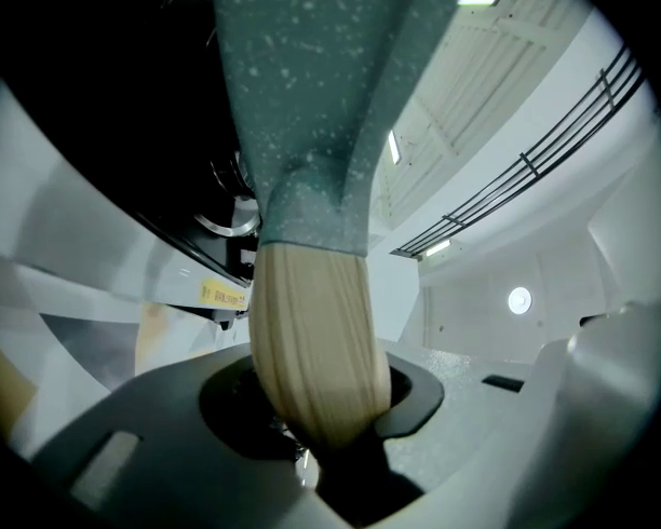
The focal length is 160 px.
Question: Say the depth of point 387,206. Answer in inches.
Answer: 135.0 in

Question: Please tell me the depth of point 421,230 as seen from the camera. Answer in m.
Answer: 2.588 m

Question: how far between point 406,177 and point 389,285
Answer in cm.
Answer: 227.7 cm

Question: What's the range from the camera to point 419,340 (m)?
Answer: 5.171 m

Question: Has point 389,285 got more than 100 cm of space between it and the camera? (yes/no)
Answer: yes

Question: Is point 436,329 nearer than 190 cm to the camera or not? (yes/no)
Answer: no

